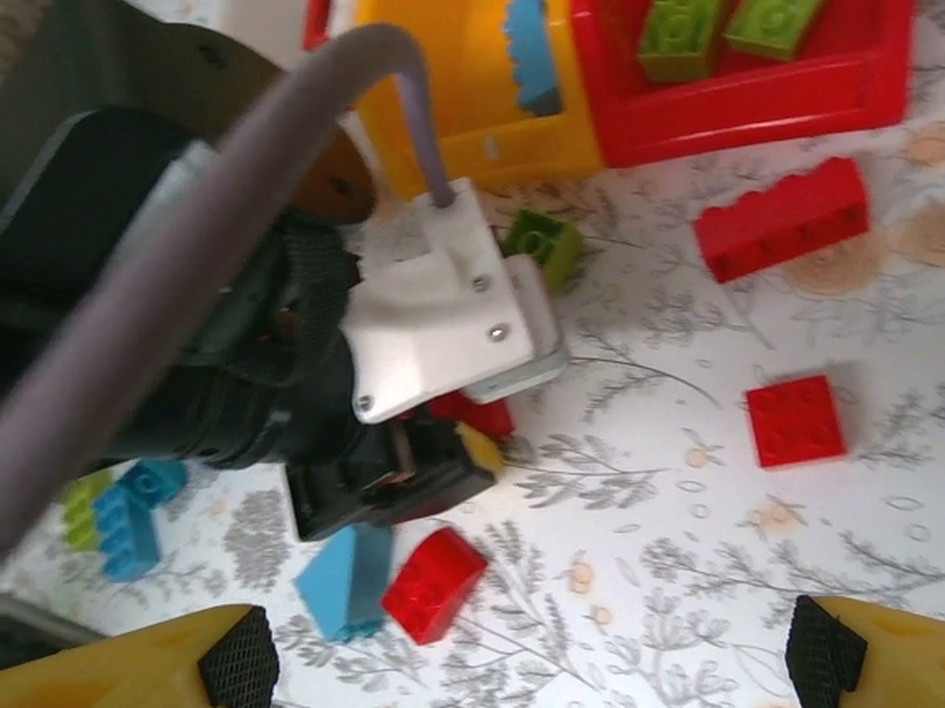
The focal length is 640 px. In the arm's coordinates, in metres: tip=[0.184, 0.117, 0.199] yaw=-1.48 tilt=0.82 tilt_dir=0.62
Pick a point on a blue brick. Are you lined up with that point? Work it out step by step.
Blue brick: pixel (527, 33)
Spot straight below the gripper: (747, 572)
Gap right in the image ~ -0.073 m
Gap up in the image ~ 0.264 m
Image right, in the arm's axes = (cos(yaw), sin(yaw)) = (cos(-1.48), sin(-1.48)) = (0.091, -0.996)
Image up, in the arm's axes = (-sin(yaw), cos(yaw)) = (0.996, 0.091)
Move = gap right * image right + gap up * image up = -0.073 * (0.091, -0.996) + 0.264 * (0.996, 0.091) = (0.256, 0.097) m
Goal = tip + move = (0.184, 0.117) + (0.256, 0.097) = (0.440, 0.214) m
Distance to move = sqrt(0.256**2 + 0.097**2) = 0.274 m
Lined up (within 0.02 m)? 0.274 >= 0.02, so no
